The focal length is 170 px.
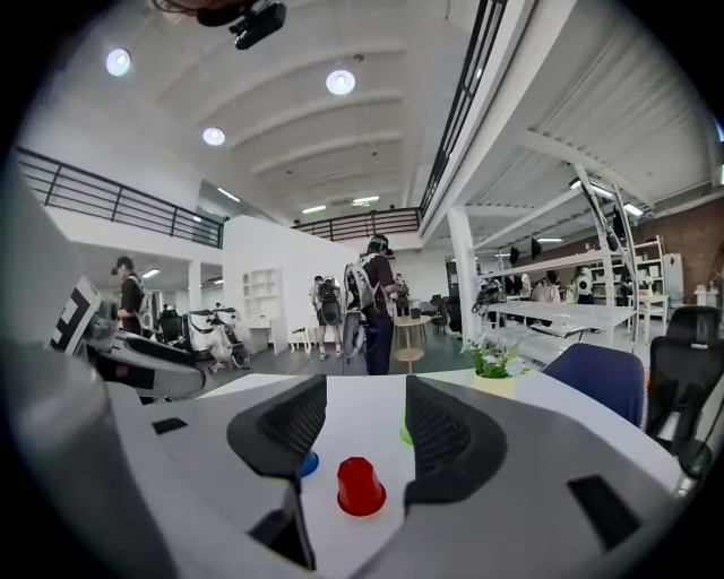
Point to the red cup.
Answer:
(360, 487)

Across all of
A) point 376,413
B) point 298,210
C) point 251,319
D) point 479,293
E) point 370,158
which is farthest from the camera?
point 298,210

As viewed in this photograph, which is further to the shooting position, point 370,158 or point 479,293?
point 370,158

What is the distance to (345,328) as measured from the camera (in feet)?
5.581

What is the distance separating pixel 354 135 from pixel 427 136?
2.160 meters

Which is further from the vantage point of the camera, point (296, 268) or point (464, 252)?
point (296, 268)

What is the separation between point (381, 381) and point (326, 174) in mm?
7226

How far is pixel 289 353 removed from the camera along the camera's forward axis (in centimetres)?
341.6

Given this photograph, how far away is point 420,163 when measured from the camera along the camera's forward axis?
4.630m

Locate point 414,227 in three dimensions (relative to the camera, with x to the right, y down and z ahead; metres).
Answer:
(1.484, -1.968, 5.093)

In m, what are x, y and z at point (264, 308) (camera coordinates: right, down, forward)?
(-2.488, 0.424, 3.772)

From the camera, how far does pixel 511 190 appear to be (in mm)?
2270

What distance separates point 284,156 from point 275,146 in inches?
19.88

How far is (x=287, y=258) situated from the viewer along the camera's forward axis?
3.839 meters

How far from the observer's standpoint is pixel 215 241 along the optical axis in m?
4.079

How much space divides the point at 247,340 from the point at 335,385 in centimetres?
394.8

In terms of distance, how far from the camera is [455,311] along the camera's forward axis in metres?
3.675

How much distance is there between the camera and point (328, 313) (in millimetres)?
2967
